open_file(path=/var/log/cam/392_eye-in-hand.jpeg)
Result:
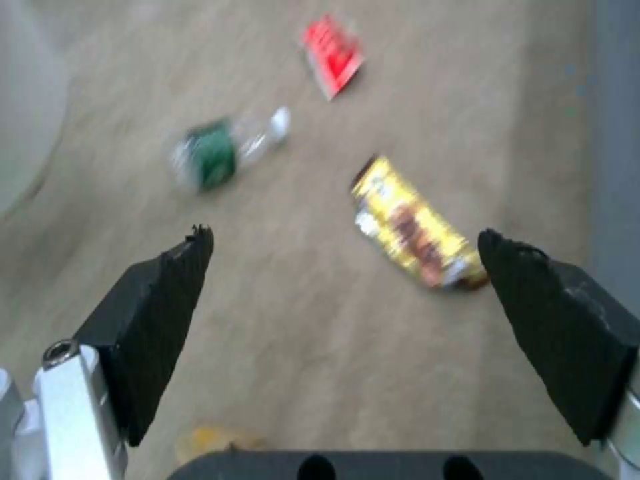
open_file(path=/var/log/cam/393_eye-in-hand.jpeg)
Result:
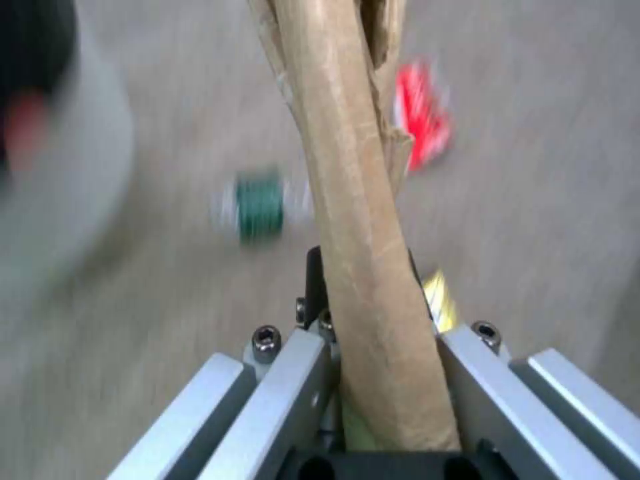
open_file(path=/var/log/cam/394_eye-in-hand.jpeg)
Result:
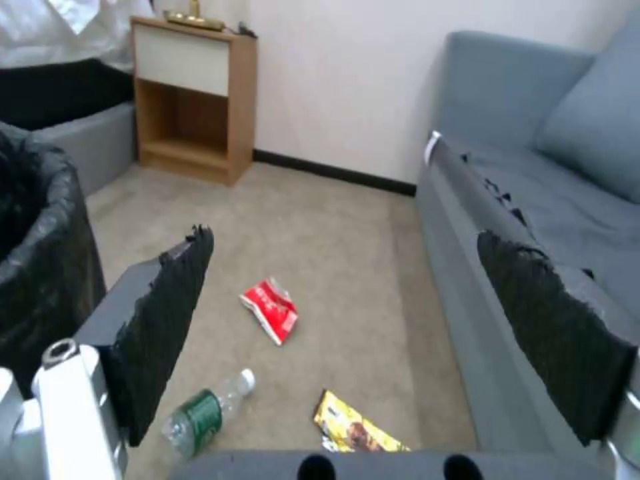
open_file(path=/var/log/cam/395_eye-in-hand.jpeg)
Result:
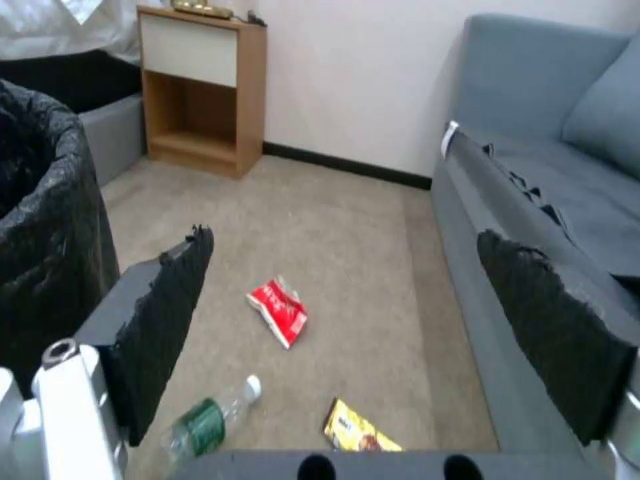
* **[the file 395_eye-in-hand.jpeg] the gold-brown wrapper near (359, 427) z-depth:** 561 mm
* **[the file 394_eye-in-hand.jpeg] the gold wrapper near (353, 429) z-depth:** 587 mm
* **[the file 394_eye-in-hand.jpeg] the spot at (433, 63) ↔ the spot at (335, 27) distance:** 449 mm
